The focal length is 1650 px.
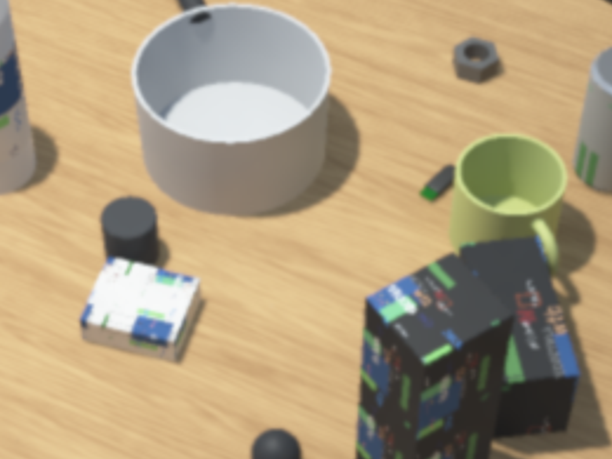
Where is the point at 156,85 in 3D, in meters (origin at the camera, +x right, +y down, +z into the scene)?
(-0.135, -0.129, 1.491)

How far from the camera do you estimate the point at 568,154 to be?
149.3 centimetres

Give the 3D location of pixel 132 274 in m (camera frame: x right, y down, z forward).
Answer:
(-0.143, 0.037, 1.360)

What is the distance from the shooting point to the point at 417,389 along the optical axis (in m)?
1.104

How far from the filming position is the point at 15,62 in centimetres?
137.2

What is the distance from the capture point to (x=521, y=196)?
4.751 feet

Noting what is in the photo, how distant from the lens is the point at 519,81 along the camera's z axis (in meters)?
1.553

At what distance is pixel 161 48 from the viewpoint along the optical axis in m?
1.471

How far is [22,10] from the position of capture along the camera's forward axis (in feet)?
5.288

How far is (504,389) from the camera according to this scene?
123.9cm

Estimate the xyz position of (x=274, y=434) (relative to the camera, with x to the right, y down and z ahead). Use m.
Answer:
(-0.024, 0.155, 1.244)

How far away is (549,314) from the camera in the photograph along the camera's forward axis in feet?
4.182
